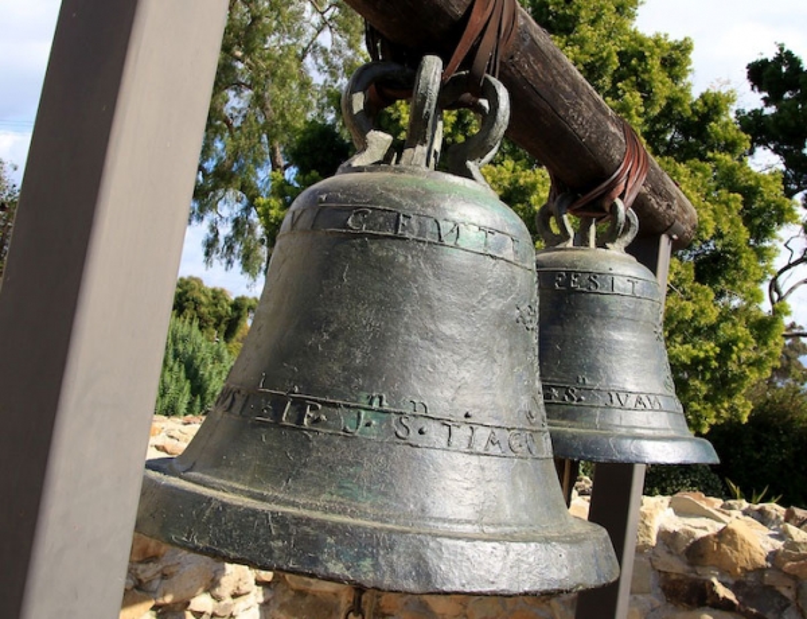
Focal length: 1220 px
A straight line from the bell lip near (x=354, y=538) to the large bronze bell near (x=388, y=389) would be 0.22 m long.
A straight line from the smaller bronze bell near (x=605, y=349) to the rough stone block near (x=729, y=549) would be 1.72 m long.
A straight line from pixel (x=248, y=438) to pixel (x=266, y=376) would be 0.09 m long.
